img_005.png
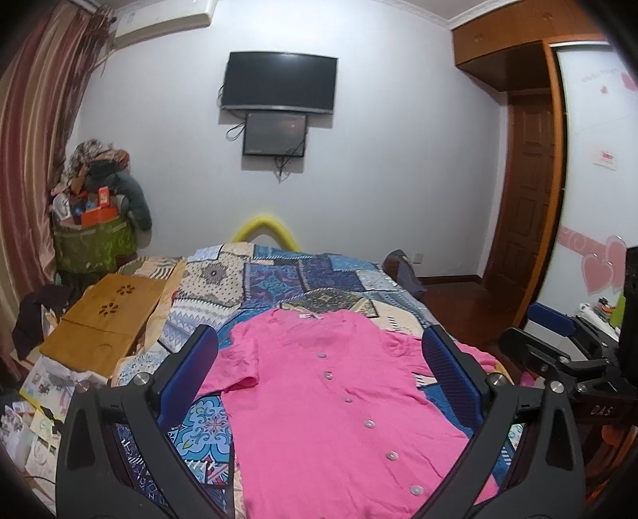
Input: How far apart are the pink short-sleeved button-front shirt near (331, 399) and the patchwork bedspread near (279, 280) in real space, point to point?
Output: 21.4 inches
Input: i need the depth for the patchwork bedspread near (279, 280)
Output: 32.6 inches
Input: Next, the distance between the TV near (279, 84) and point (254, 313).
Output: 56.2 inches
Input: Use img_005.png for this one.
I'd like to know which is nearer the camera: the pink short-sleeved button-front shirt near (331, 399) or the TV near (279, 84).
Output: The pink short-sleeved button-front shirt
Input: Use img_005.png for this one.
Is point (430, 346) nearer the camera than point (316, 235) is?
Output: Yep
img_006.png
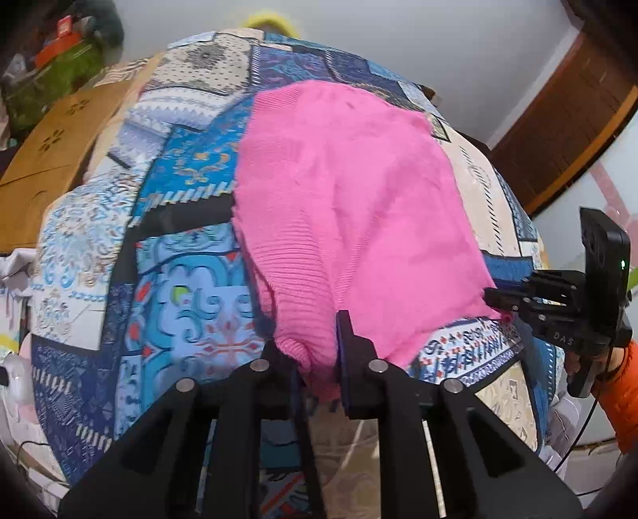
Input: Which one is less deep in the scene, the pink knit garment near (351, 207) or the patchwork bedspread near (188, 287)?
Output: The patchwork bedspread
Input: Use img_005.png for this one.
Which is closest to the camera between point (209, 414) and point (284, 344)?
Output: Point (209, 414)
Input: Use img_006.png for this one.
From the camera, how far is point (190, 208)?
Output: 6.9 inches
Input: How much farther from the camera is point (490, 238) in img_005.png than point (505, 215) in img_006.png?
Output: 67.8 inches
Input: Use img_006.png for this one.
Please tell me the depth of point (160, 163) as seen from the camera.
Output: 8.6 inches
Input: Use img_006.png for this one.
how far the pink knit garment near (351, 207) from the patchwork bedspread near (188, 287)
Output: 4.7 inches
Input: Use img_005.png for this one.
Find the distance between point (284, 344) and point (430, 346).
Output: 15.4 inches
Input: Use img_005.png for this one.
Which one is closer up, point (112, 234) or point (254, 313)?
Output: Point (254, 313)
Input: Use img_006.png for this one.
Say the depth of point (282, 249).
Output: 4.7 inches
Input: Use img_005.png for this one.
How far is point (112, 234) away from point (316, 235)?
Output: 56.7 inches
